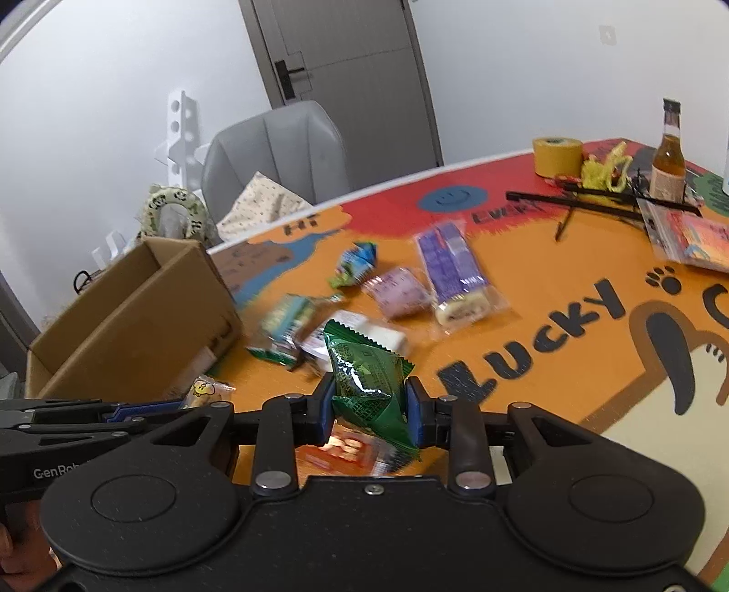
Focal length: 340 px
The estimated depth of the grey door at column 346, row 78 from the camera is 1572 millimeters.
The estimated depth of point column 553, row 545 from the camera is 37 millimeters.
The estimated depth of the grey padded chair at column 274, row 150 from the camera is 978 millimeters.
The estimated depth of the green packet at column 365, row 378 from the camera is 127 millimeters.
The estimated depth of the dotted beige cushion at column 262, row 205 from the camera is 962 millimeters.
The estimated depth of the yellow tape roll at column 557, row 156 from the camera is 403 millimeters.
